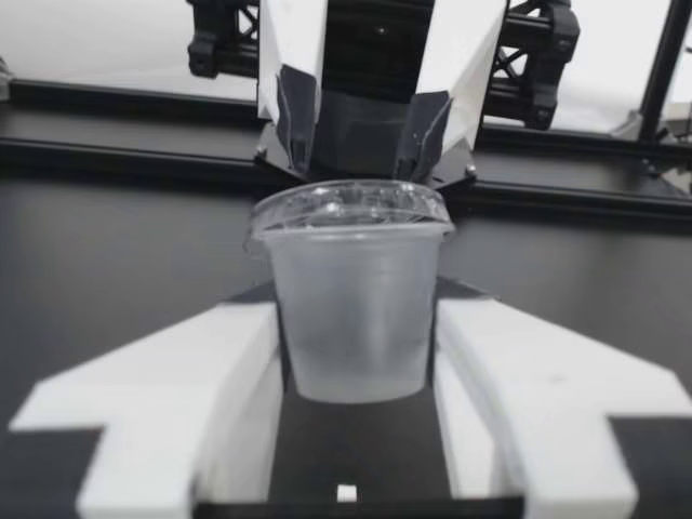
how far away is the spot at (135, 261) from the camera in this shot
=> 0.483m
How far off is the spot at (79, 150) from whoever took this picture?
=> 0.591m
Which sits closer to the camera, the spot at (599, 268) or the spot at (122, 136), in this frame?
=> The spot at (599, 268)
Find the distance between the spot at (646, 93) and the spot at (122, 136).
=> 0.547m
Give me the depth of the spot at (347, 116).
=> 0.571m
What's the z-distance of the spot at (662, 22) from the camera?
=> 0.762m
